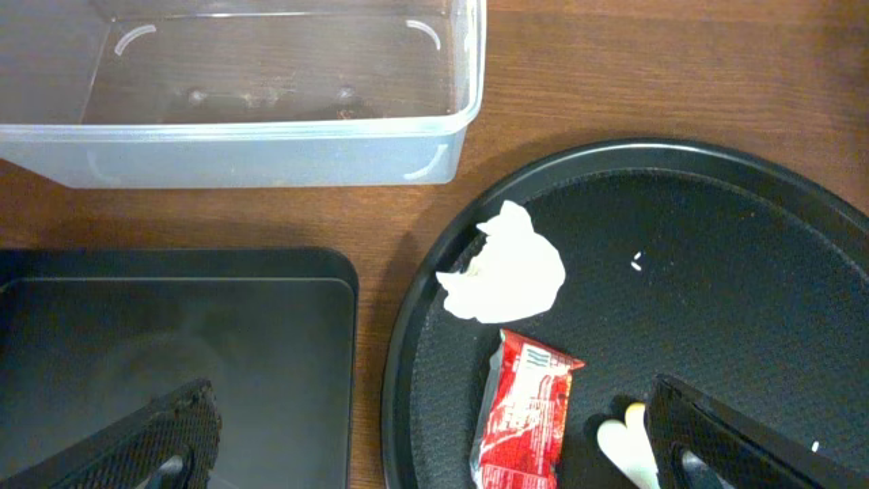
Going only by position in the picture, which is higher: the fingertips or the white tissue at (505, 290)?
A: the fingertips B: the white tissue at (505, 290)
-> B: the white tissue at (505, 290)
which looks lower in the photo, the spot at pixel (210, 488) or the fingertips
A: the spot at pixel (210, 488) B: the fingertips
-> A: the spot at pixel (210, 488)
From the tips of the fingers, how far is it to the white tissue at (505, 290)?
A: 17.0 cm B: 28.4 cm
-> A: 17.0 cm
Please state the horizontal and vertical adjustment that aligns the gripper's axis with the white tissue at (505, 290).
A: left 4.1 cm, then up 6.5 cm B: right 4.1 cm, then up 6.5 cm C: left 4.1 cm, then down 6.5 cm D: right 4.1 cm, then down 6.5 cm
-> D: right 4.1 cm, then down 6.5 cm
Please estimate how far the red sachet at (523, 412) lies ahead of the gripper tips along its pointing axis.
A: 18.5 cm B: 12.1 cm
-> B: 12.1 cm
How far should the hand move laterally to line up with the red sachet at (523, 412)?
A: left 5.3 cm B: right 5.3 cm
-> B: right 5.3 cm
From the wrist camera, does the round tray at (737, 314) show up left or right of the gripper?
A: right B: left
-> A: right
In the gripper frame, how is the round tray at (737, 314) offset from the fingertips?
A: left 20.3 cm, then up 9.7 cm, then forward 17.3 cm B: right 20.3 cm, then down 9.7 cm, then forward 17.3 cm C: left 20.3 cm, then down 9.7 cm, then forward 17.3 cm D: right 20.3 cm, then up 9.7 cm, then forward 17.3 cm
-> B: right 20.3 cm, then down 9.7 cm, then forward 17.3 cm
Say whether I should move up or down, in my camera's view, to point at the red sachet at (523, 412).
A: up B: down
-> B: down
